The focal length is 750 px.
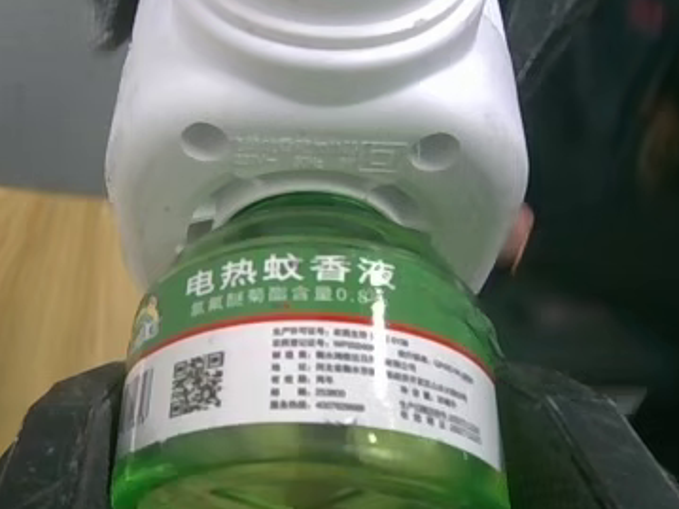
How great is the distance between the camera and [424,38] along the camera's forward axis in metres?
0.083

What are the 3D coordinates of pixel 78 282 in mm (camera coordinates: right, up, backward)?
(-160, -17, -446)

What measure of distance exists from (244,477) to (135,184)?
4.2 cm

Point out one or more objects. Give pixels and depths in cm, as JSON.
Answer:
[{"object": "white printed label", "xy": [311, 419], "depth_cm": 6.6}]

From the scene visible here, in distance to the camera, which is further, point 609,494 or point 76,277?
point 76,277

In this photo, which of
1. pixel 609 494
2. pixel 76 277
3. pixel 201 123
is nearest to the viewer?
pixel 609 494

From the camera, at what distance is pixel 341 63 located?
81 mm

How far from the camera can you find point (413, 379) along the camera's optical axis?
7.1 centimetres

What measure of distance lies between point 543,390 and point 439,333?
0.040ft

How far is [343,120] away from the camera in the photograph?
85mm

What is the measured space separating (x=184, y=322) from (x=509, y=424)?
0.116ft

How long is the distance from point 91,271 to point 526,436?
1.381 ft

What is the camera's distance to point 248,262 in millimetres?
76

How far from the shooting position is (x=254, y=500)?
7.0 centimetres

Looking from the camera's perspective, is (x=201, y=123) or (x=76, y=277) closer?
(x=201, y=123)

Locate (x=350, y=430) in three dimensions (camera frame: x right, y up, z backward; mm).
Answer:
(1, -15, -66)

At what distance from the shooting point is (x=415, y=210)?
94mm

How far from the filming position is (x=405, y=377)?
0.071m
